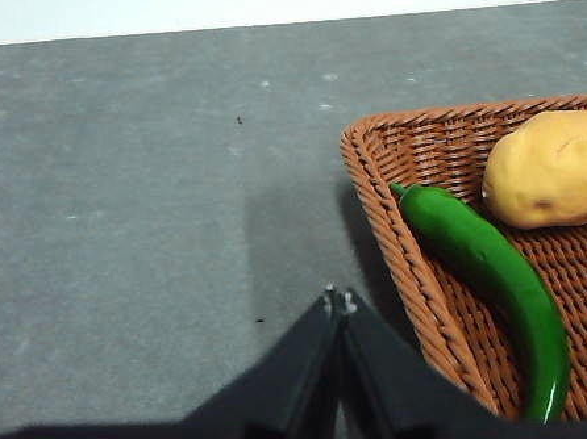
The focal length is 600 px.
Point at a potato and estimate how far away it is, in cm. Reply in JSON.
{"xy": [563, 170], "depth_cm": 30.7}
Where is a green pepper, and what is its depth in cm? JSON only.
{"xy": [448, 226], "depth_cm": 30.2}
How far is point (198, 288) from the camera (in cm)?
32.4
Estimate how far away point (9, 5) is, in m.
0.675
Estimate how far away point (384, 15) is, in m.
0.770
